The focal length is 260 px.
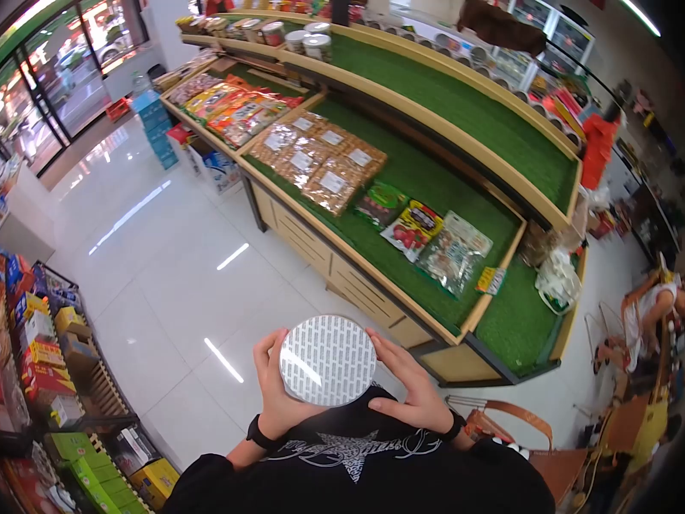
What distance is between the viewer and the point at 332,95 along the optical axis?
3.885 ft

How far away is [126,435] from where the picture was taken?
0.768m

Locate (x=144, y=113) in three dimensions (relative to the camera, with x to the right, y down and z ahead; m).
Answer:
(-1.498, -1.110, 1.354)

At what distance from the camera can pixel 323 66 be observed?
753 mm

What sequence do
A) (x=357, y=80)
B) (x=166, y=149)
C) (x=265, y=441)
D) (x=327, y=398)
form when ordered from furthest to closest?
1. (x=166, y=149)
2. (x=357, y=80)
3. (x=265, y=441)
4. (x=327, y=398)

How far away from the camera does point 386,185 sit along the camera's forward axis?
101.5 cm

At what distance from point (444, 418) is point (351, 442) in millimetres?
123

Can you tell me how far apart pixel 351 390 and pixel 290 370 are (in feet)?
0.214

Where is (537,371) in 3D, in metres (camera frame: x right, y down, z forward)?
(0.823, 0.477, 0.790)

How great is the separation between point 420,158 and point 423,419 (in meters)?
1.025

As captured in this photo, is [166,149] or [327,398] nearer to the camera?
[327,398]

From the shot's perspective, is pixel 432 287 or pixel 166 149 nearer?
pixel 432 287

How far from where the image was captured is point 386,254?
0.949 metres

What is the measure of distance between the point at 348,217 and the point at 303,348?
77.9cm

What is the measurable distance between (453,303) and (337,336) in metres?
0.760

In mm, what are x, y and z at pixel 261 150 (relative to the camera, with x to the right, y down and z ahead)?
(-347, -466, 1038)

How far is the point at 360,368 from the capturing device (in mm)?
244

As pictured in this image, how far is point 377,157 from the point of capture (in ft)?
3.370

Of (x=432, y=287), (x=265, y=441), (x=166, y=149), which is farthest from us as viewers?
(x=166, y=149)

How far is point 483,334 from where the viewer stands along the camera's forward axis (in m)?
0.893

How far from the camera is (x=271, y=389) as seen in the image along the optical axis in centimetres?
27.3

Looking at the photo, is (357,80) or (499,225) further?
(499,225)

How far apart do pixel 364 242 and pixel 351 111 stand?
2.238 feet
